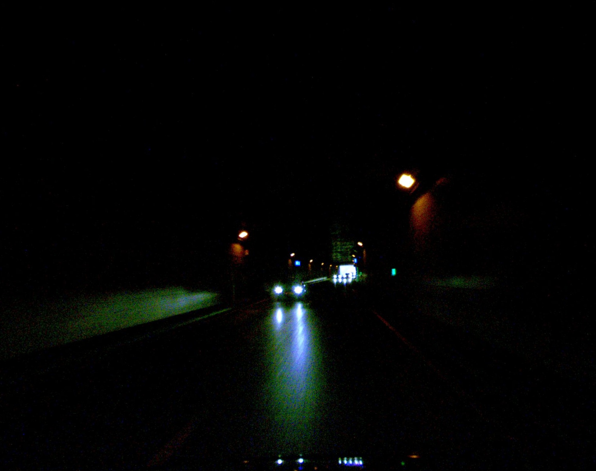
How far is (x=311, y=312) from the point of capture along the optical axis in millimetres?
15171

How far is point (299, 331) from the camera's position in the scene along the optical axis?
10.3 meters

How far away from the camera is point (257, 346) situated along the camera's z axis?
844 cm

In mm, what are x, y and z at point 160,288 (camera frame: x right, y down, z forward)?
(-4757, 1892, 12691)

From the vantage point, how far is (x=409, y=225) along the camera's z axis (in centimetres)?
1214

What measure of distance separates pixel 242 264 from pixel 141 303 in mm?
12137

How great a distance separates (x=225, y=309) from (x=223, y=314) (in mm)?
790

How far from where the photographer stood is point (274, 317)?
46.7 feet

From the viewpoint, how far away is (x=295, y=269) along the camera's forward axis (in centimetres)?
4858

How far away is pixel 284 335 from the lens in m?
9.96

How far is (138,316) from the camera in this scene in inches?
441

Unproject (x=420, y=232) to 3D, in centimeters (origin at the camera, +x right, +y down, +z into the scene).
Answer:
(378, -12, 1063)

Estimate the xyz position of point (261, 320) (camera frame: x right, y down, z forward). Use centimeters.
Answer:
(-138, 323, 1331)

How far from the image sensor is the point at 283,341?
8.88 meters

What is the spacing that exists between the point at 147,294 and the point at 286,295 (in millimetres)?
11010

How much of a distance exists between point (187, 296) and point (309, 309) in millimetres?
5542

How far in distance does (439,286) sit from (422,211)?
2.58 metres
